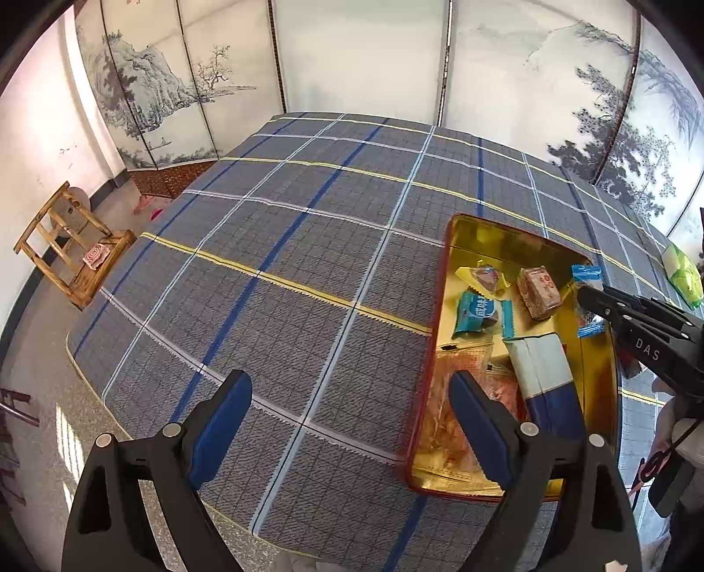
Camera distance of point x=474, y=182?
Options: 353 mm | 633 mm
353 mm
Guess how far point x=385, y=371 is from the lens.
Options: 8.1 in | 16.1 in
8.1 in
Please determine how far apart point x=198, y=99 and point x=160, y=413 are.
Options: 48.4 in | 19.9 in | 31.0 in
48.4 in
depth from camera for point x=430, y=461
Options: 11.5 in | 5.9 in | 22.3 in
5.9 in
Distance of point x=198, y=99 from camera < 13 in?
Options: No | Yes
No
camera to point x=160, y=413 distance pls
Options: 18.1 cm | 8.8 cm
18.1 cm
